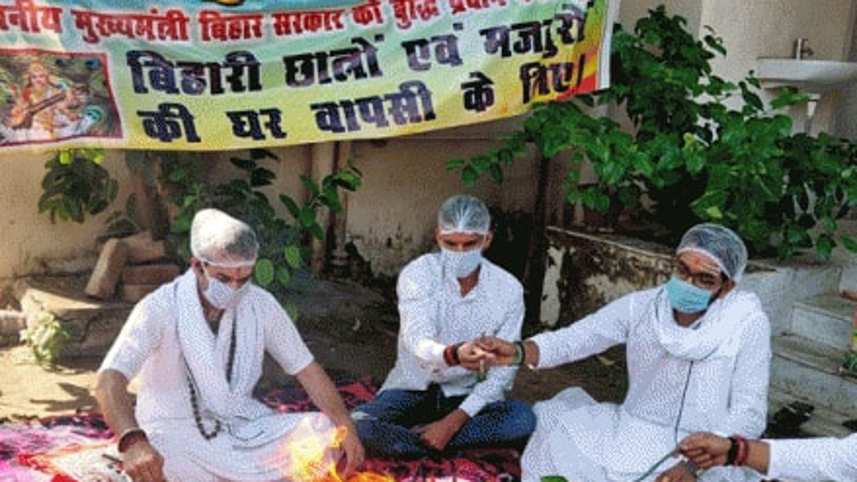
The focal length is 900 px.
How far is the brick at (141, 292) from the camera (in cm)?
610.2
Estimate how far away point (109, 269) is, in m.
6.10
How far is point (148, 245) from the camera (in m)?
6.25
